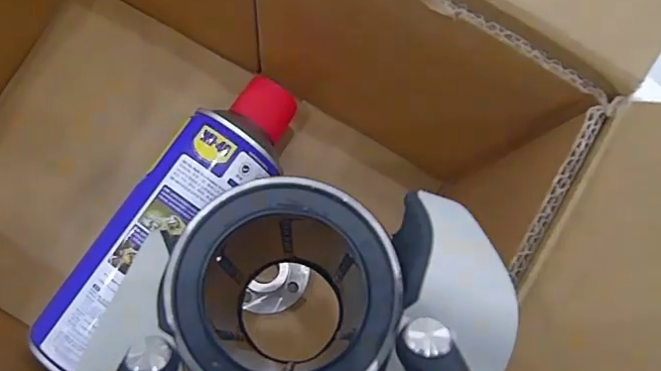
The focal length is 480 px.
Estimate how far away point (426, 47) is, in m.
0.18
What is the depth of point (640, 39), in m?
0.15
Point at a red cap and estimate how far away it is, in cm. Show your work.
Pixel: (263, 103)
Edge pixels: (244, 89), (289, 123)
Size in pixels = sqrt((289 - 244)^2 + (123 - 89)^2) = 56 px
Real size ≈ 3.3 cm
Distance from the camera = focal length * real size / size in pixels = 480 * 3.3 / 56 = 28.3 cm
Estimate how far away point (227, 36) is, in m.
0.28
